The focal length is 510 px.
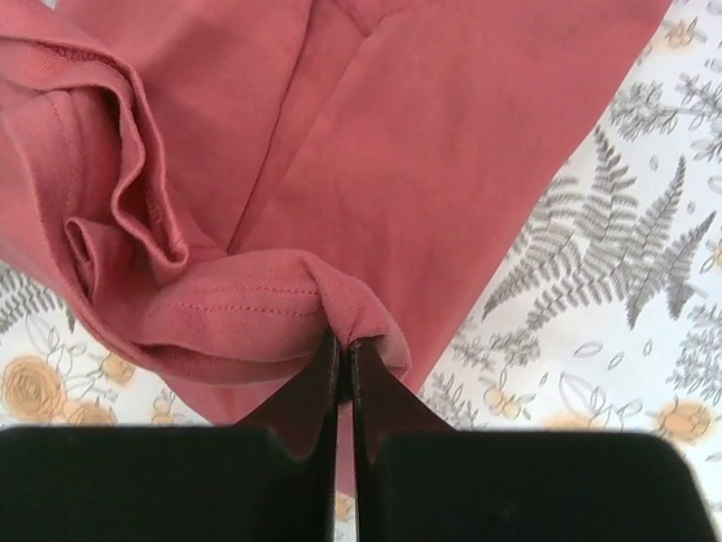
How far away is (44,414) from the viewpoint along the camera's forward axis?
0.928ft

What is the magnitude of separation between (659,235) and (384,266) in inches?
4.90

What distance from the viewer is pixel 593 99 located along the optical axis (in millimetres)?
225

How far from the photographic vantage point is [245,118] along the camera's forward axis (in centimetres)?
23.5

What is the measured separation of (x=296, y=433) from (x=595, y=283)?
7.89 inches

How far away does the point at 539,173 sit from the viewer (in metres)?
0.233

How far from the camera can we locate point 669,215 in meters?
0.228

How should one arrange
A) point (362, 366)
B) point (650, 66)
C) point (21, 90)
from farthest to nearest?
point (650, 66) > point (21, 90) > point (362, 366)

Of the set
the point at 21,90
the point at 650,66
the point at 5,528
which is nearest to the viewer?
the point at 5,528

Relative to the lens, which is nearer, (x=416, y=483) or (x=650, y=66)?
(x=416, y=483)

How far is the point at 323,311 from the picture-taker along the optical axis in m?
0.155

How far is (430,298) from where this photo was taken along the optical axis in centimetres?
24.0

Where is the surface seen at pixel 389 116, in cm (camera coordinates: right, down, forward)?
(1.3, -7.2, 23.7)

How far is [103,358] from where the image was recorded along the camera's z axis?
0.274 meters

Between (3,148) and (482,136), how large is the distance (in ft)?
0.632

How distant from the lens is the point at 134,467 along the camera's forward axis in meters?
0.032

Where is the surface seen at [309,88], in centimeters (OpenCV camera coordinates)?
(-2.5, -8.6, 24.1)

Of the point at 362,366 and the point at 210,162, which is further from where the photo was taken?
the point at 210,162

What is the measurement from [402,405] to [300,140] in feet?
0.591

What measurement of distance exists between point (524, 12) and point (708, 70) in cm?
8.2

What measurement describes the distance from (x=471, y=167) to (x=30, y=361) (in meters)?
0.260

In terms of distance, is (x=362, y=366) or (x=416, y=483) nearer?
(x=416, y=483)

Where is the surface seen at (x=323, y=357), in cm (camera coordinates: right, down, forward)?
(-0.9, 2.0, 11.6)
